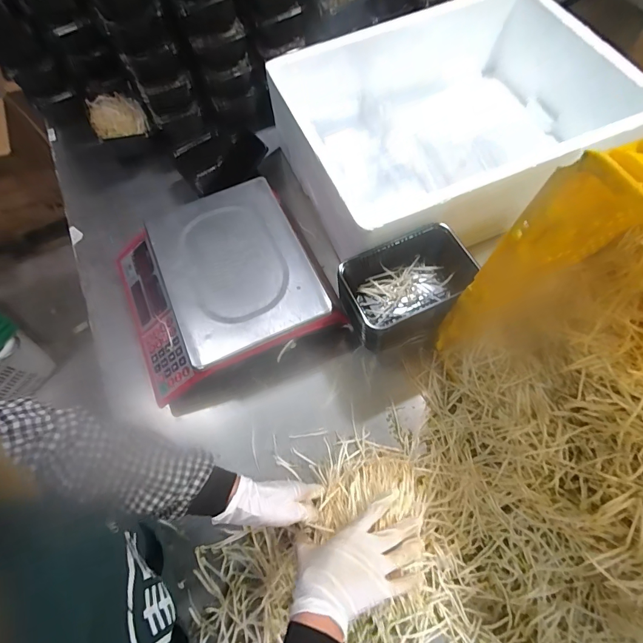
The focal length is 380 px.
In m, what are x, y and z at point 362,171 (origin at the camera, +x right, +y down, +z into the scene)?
(0.082, -0.298, 0.753)

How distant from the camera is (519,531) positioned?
0.510 meters

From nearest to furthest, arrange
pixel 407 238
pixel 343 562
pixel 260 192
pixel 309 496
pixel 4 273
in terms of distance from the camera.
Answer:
pixel 343 562, pixel 309 496, pixel 407 238, pixel 260 192, pixel 4 273

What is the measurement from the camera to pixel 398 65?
0.779 m

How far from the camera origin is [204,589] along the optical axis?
1.697 ft

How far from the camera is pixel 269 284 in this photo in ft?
1.885

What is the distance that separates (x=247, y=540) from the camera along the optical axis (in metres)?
0.538

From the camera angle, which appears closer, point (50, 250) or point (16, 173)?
point (16, 173)

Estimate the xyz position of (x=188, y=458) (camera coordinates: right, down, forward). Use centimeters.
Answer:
(-14.8, 15.3, 42.2)

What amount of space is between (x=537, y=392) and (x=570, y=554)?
20.2cm

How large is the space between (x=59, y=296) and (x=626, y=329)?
2.147 metres

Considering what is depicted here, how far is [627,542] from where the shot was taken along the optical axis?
423mm

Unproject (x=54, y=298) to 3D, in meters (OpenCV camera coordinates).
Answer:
(-1.292, -0.113, 1.833)

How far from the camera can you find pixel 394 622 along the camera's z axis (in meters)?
0.490

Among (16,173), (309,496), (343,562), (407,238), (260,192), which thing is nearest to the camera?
(343,562)

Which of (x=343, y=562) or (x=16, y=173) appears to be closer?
(x=343, y=562)

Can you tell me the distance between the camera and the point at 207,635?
49.7cm

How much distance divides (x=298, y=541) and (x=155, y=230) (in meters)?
0.516

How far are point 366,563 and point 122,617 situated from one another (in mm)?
268

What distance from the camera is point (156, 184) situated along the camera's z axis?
84.3 cm

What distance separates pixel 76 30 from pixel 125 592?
102.0cm

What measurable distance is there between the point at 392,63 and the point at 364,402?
26.75 inches
